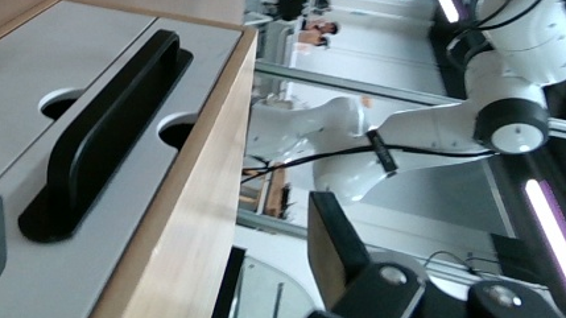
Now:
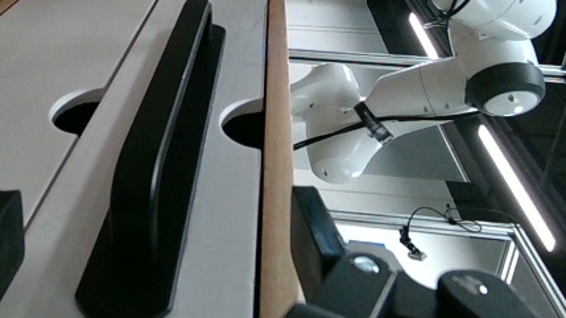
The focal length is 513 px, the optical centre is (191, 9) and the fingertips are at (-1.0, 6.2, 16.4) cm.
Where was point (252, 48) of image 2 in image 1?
[209, 73]
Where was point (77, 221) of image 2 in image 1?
[34, 176]
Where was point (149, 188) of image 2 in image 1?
[72, 160]
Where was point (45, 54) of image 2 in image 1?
[50, 58]
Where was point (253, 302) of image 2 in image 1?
[127, 243]
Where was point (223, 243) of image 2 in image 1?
[123, 206]
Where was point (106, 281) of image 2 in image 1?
[39, 213]
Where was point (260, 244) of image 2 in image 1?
[148, 210]
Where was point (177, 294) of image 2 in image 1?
[81, 228]
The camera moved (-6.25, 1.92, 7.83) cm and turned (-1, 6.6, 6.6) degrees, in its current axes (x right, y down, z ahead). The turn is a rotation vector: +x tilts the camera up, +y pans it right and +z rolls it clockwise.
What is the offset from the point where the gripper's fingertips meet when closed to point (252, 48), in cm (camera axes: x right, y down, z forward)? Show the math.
Match in image 1: (209, 73)
Lens distortion: small
With the camera's turn undone = (209, 73) rotated by (1, -6.6, -6.6) degrees = (157, 65)
Disparity in x = 157 - 252 = -95 px
Pixels from centre = 157 - 191 = -34 px
Depth = (focal length × move right - pixels from centre × move ahead) / disparity = (513 × (-6.25) - (-34) × 7.83) / (-95) = (-3206.25 - (-266.22)) / (-95) = -2940.03 / (-95) = 30.9 cm
Right of the camera = (x - centre x) × depth / focal length = (252 - 191) × 30.9 / 513 = 3.7 cm
Down from the camera = (y - centre y) × depth / focal length = (48 - 9) × 30.9 / 513 = 2.3 cm
Offset = (right, down, depth) - fingertips = (3.7, 2.3, 30.9) - (-1.0, 6.2, 16.4) = (4.7, -3.9, 14.5) cm
Is that point where the fingertips would close? no
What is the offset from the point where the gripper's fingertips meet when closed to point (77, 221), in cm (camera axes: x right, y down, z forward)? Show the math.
Match in image 1: (34, 176)
Lens distortion: small
With the camera's turn undone = (34, 176) rotated by (1, -6.6, -6.6) degrees = (-11, 194)
Disparity in x = -11 - 77 = -88 px
Pixels from centre = -11 - 191 = -202 px
Depth = (focal length × move right - pixels from centre × move ahead) / disparity = (513 × (-6.25) - (-202) × 7.83) / (-88) = (-3206.25 - (-1581.66)) / (-88) = -1624.59 / (-88) = 18.5 cm
Right of the camera = (x - centre x) × depth / focal length = (77 - 191) × 18.5 / 513 = -4.1 cm
Down from the camera = (y - centre y) × depth / focal length = (221 - 9) × 18.5 / 513 = 7.6 cm
Offset = (right, down, depth) - fingertips = (-4.1, 7.6, 18.5) - (-1.0, 6.2, 16.4) = (-3.1, 1.4, 2.1) cm
Is that point where the fingertips would close? no
